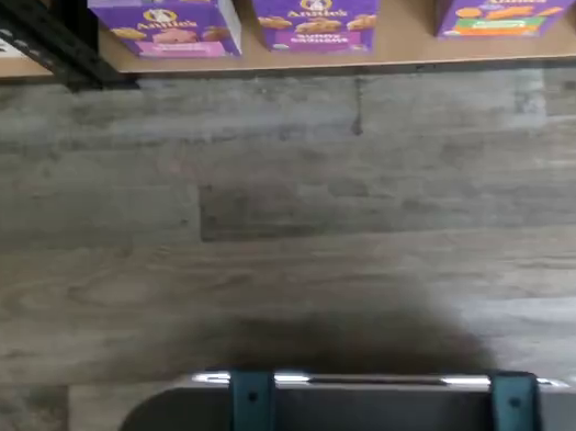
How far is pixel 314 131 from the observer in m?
0.963

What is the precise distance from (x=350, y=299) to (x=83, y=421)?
41.9 centimetres

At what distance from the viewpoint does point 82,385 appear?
96.1cm

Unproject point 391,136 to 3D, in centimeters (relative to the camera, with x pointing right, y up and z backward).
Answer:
(14.9, 11.4, -95.2)

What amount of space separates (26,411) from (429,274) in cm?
60.9

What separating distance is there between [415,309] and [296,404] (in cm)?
36.6

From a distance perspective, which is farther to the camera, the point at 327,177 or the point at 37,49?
the point at 327,177

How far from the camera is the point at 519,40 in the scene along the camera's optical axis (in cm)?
87.5

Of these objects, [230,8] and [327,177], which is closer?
[230,8]

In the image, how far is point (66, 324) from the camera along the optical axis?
0.971 meters

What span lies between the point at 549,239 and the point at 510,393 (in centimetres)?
41.4

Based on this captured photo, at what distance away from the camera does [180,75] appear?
38.87 inches

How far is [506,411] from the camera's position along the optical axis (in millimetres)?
564

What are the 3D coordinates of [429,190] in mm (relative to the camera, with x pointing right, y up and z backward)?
(203, 36, -940)

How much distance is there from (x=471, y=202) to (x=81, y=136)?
57.4cm

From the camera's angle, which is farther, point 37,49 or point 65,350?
point 65,350

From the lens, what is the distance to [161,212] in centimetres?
97.3

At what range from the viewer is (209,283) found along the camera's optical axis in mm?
957

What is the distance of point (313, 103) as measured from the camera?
96.7 cm

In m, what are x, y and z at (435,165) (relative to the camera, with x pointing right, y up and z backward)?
(0.211, 0.072, -0.943)

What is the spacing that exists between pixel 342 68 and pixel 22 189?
1.638 feet
